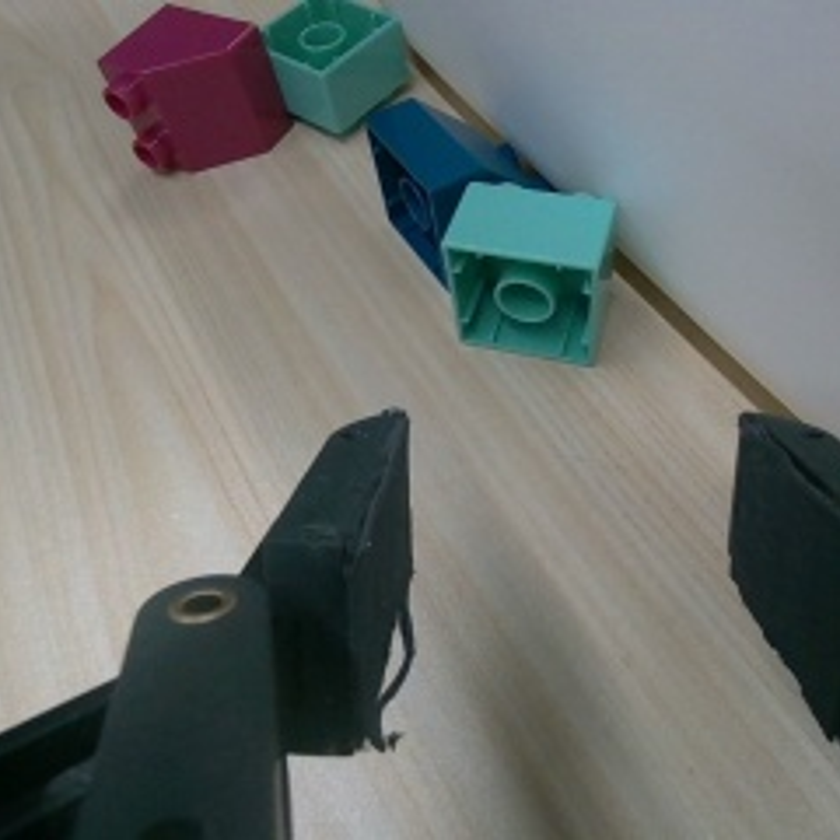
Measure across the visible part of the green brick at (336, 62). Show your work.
Physical span ≈ 3.7 cm
Edges: (278, 82), (404, 40)
Span in pixels = √((404 − 278)² + (82 − 40)²) = 133 px
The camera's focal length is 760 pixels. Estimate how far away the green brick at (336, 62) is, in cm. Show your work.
Distance from the camera = focal length × physical span / span in pixels = 760 × 3.7 / 133 = 21.1 cm
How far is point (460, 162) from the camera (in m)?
0.162
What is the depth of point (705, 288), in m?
0.150
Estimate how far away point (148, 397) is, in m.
0.174
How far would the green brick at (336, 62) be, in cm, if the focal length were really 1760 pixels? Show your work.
Distance from the camera = focal length × physical span / span in pixels = 1760 × 3.7 / 133 = 49.0 cm
